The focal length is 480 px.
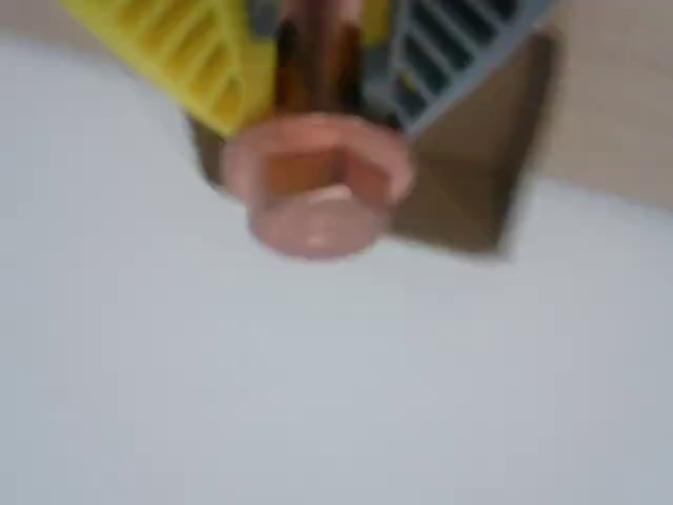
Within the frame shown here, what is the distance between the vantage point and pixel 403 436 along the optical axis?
0.424 metres

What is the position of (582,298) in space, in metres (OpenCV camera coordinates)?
(0.223, 0.045, 0.416)

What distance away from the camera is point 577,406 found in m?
0.429

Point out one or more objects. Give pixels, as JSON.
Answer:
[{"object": "bolt", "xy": [315, 195]}]

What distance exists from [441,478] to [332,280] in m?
0.204

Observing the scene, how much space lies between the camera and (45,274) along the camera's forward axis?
0.394 m

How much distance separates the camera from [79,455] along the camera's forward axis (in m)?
0.410

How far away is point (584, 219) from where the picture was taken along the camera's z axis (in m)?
0.407

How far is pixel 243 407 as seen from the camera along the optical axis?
41.4 centimetres

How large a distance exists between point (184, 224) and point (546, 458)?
381 mm

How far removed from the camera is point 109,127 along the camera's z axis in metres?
0.385

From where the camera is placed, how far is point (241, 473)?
0.419 m

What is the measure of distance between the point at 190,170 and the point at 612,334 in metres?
0.388

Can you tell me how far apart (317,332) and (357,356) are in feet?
0.133

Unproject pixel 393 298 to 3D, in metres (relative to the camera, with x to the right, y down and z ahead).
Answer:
(0.059, 0.044, 0.409)
